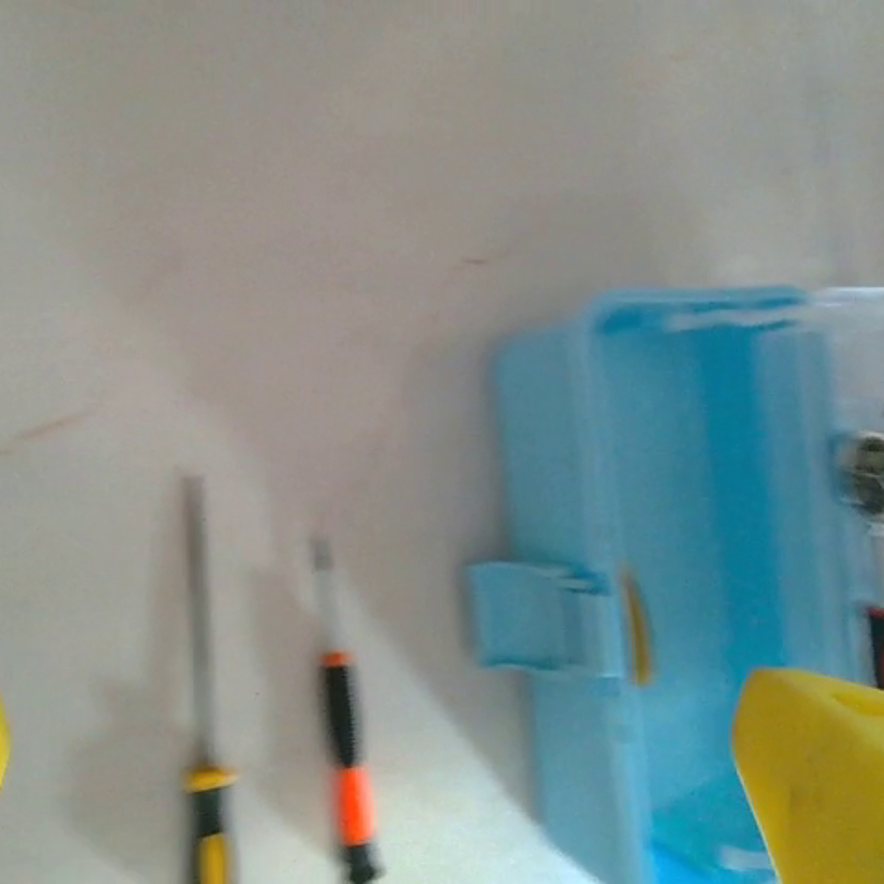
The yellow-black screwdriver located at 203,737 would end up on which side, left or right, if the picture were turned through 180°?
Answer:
right
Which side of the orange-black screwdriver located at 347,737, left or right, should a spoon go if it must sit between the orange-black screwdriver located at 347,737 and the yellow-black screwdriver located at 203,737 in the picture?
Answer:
left
